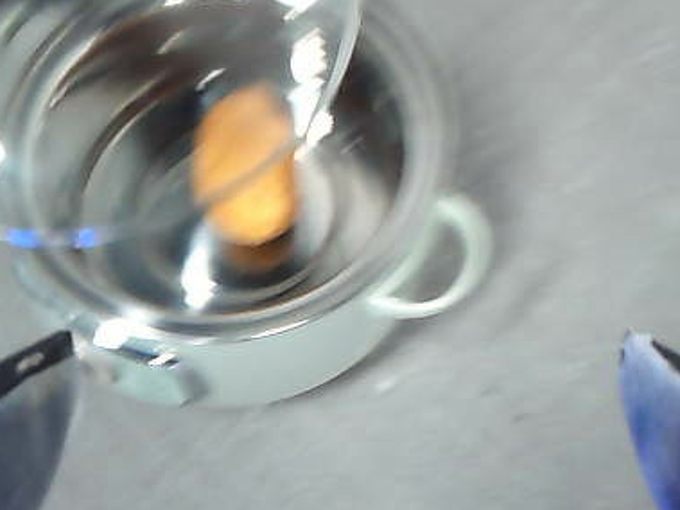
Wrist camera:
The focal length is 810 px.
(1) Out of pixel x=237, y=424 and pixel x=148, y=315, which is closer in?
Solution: pixel x=148, y=315
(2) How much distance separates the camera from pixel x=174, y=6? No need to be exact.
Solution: 47 cm
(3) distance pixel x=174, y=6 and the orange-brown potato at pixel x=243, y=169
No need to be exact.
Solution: 11 cm
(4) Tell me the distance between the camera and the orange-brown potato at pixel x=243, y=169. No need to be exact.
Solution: 46 cm
